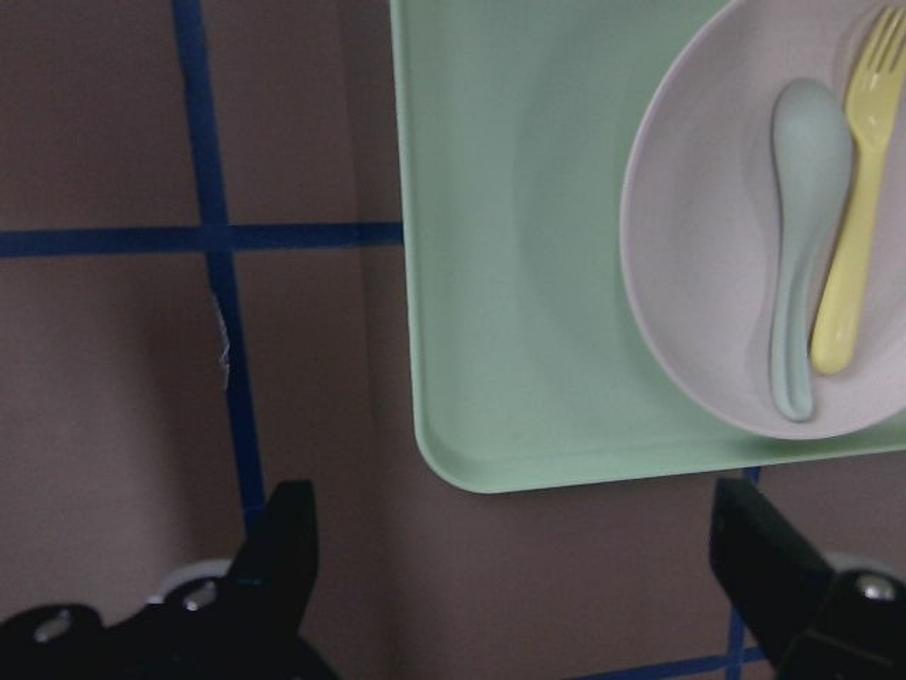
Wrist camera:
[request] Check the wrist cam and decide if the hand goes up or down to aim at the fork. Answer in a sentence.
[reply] That's a move up.
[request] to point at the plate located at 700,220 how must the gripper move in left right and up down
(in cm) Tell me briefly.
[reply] 8.6 centimetres to the right and 6.2 centimetres up.
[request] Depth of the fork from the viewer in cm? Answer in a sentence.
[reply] I'd estimate 28.3 centimetres.
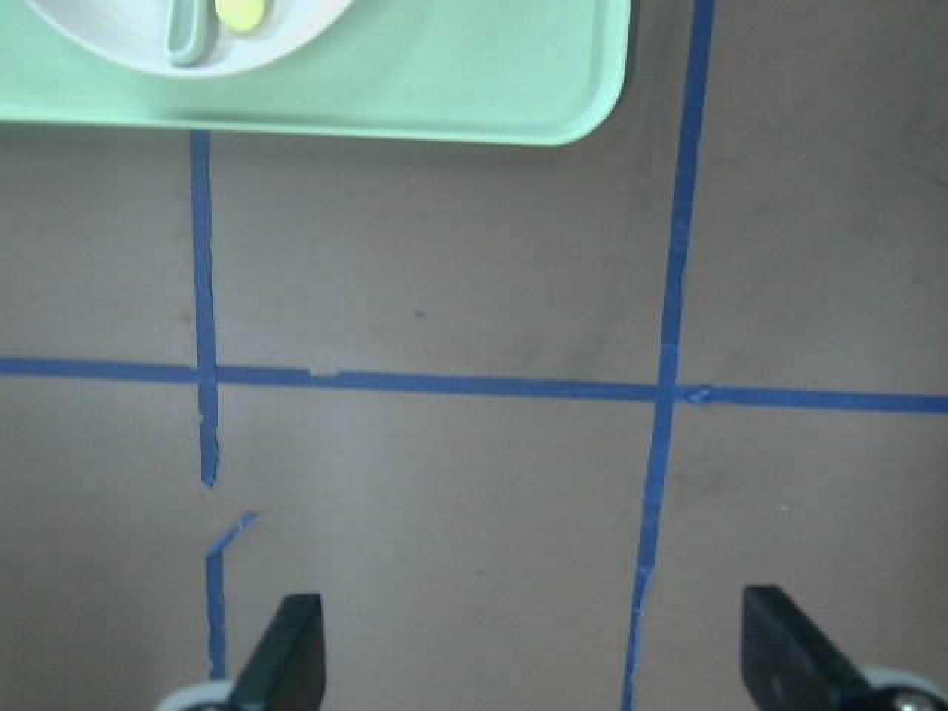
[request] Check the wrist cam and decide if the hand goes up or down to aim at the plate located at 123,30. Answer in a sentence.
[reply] That's a move up.
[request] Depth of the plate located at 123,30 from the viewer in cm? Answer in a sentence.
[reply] I'd estimate 30.9 centimetres.
